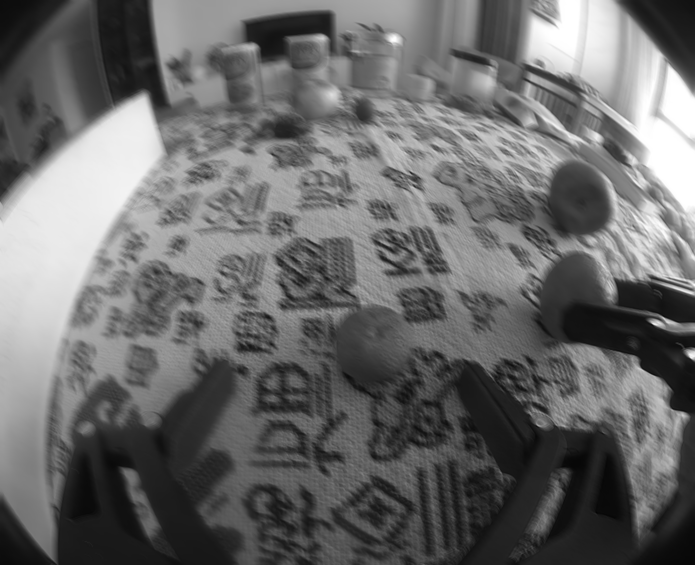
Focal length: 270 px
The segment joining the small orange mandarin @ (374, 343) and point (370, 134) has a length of 25 cm.
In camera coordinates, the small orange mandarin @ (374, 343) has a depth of 10 cm.
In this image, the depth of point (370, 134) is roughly 26 cm.
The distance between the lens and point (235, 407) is 10 cm.
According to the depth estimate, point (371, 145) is 25 cm from the camera.
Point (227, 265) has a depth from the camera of 15 cm.
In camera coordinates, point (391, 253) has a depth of 15 cm.
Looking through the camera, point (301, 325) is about 13 cm away.
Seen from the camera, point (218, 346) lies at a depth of 12 cm.
